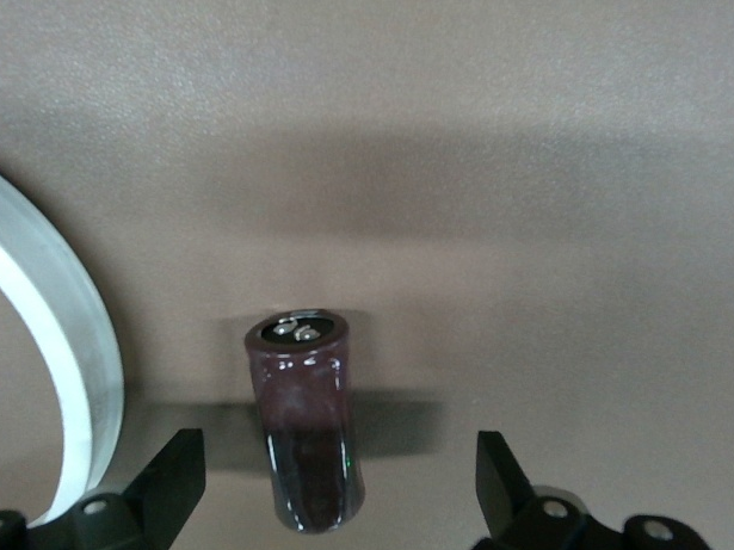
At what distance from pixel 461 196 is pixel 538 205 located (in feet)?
0.082

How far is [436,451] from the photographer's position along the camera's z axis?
0.167m

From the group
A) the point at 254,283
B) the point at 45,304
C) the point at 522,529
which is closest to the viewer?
the point at 522,529

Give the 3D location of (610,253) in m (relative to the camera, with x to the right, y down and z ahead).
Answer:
(0.079, -0.007, 0.150)

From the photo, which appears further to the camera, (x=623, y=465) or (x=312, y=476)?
(x=623, y=465)

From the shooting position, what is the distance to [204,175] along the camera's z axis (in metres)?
0.133

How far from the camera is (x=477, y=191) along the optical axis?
141 mm

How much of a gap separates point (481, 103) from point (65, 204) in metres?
0.123

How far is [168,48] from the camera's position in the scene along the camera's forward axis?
0.405 ft

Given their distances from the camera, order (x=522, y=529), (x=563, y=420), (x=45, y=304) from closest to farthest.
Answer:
(x=522, y=529) → (x=45, y=304) → (x=563, y=420)

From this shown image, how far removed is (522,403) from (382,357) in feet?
0.178

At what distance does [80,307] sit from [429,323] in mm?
104

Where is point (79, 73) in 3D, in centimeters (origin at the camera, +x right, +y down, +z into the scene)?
(-7.7, -5.4, 12.3)

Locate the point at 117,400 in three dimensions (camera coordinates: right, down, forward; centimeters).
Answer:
(-7.7, 3.9, 14.1)

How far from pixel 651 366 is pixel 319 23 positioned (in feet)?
0.517

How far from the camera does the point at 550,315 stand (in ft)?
0.508

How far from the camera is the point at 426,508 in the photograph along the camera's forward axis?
0.174 m

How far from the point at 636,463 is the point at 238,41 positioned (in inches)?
7.91

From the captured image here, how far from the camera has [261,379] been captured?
12.5cm

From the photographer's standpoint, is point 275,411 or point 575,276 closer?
point 275,411

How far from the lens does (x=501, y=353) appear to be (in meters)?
0.157

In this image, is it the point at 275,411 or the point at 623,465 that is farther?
the point at 623,465

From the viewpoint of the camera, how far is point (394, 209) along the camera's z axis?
0.140 meters
